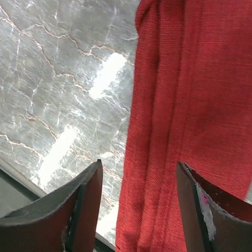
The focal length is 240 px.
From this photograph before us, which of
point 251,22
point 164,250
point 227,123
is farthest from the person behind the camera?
point 164,250

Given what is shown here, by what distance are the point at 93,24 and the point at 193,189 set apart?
4.96 inches

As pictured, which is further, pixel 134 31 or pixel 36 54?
pixel 36 54

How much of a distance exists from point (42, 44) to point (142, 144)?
0.105 m

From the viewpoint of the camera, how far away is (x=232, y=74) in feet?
0.427

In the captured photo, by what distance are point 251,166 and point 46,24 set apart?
6.73 inches

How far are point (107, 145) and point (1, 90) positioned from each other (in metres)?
0.104

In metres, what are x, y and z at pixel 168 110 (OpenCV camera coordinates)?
(0.027, -0.010, 0.148)

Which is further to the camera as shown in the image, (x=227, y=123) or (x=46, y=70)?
(x=46, y=70)

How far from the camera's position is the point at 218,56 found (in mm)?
130

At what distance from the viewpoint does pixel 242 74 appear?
129 millimetres

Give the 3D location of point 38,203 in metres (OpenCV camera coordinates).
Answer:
(-0.032, 0.028, 0.087)

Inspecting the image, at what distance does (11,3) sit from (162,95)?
12.8 cm

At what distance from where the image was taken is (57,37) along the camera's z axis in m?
0.176

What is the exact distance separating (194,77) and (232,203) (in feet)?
0.262

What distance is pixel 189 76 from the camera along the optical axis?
0.137 m

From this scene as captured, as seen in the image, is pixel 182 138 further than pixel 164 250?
No

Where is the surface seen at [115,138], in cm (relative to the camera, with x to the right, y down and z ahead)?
(-0.8, 1.0, 19.2)

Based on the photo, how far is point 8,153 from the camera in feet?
0.778

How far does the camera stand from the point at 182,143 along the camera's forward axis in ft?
0.505

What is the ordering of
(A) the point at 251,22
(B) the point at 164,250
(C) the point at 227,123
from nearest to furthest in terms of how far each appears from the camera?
(A) the point at 251,22, (C) the point at 227,123, (B) the point at 164,250

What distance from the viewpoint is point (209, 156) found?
0.496 feet

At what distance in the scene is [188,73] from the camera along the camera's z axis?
0.137 metres
